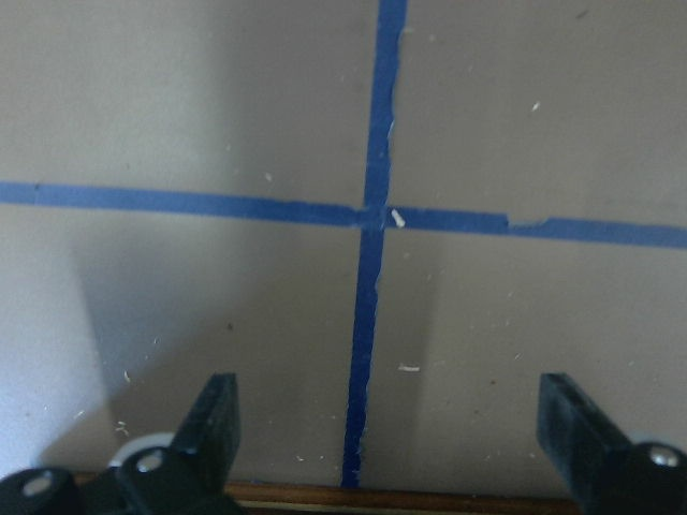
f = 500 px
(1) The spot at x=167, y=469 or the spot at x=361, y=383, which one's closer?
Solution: The spot at x=167, y=469 sits closer.
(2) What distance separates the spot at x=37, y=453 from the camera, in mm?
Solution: Maybe 277mm.
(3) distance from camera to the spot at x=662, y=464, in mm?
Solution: I'd estimate 93mm.
